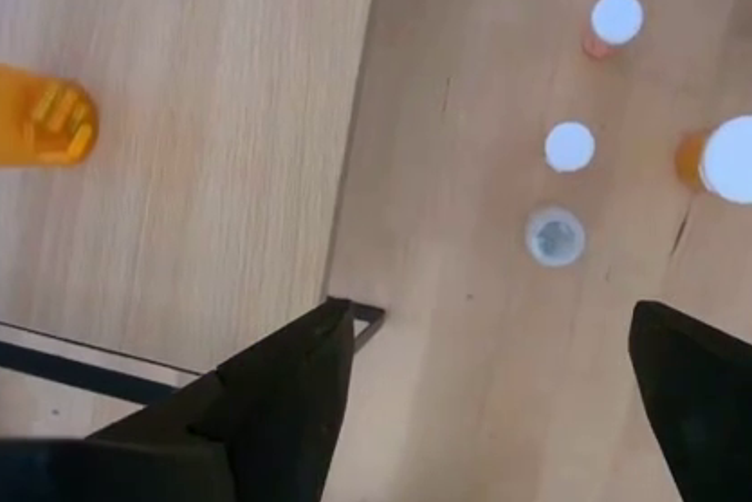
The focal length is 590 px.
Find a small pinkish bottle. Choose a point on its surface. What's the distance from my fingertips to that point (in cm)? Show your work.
Where the fingertips would meet: at (490, 339), depth ~ 11.0 cm
Small pinkish bottle: at (617, 11), depth ~ 30.8 cm
Ahead = object depth - fingertip depth = 30.8 - 11.0 = 19.8 cm
Right of the fingertips ~ 8.6 cm
Down from the fingertips ~ -13.8 cm
Distance = sqrt(ahead**2 + right**2 + down**2) = sqrt(19.8**2 + 8.6**2 + (-13.8)**2) = 25.6 cm
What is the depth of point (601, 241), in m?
0.381
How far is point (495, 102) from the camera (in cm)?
38.1
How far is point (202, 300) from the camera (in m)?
0.255
